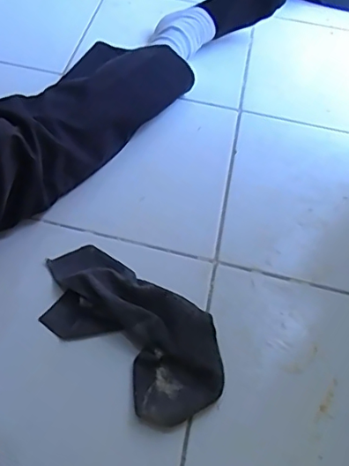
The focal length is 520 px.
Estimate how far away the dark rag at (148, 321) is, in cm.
58.1
